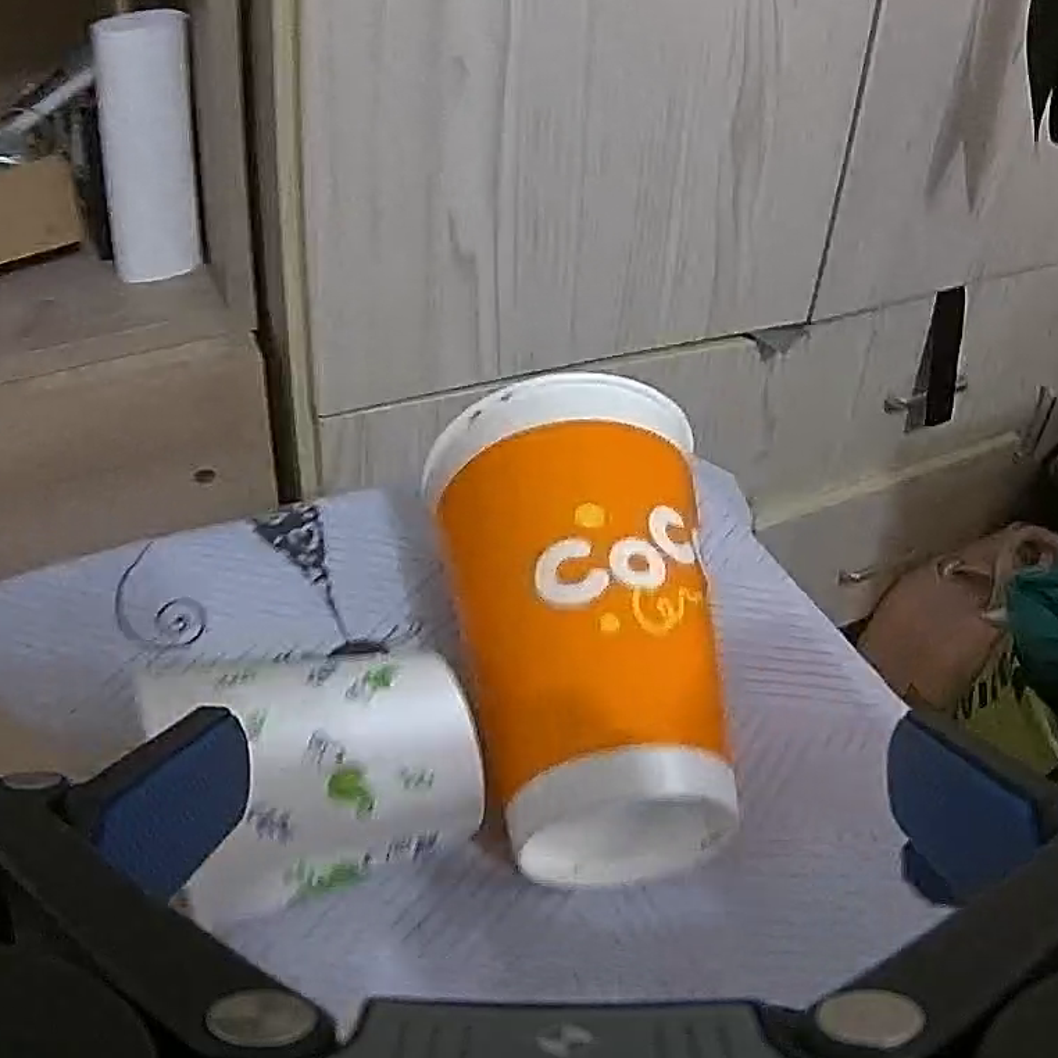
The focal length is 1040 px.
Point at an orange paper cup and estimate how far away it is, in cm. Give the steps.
Pixel: (557, 488)
Edges: (547, 376), (610, 884)
Size in the image = √((610 - 547)² + (884 - 376)²) = 512 px
Real size ≈ 15.0 cm
Depth = focal length · real size / size in the image = 1040 · 15.0 / 512 = 30.5 cm
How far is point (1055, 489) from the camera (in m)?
1.14
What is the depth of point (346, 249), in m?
0.57
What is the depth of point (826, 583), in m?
1.04
